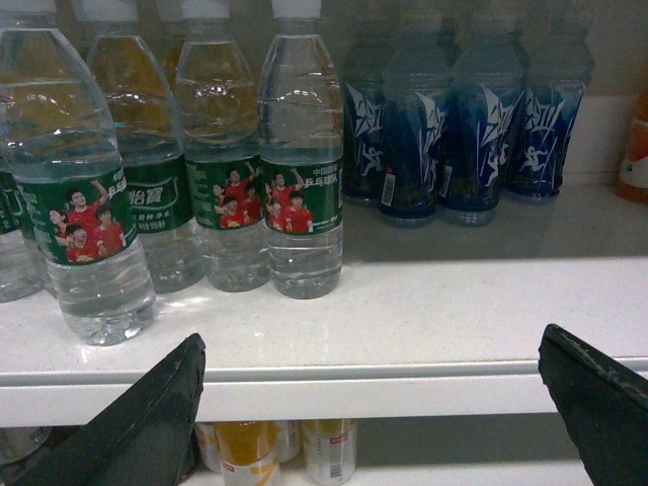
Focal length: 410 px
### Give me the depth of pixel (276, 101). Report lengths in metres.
about 0.272 m

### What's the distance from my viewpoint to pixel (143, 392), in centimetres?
about 7.7 cm

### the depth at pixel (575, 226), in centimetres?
about 46.1 cm

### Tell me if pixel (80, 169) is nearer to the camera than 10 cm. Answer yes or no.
no

